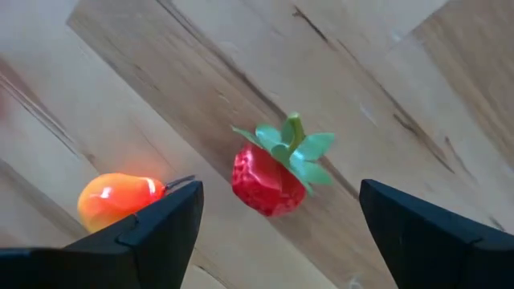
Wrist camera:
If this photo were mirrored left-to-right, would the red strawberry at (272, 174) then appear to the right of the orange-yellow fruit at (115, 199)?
no
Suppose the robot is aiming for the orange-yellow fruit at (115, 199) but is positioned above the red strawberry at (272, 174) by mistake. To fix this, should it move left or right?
left
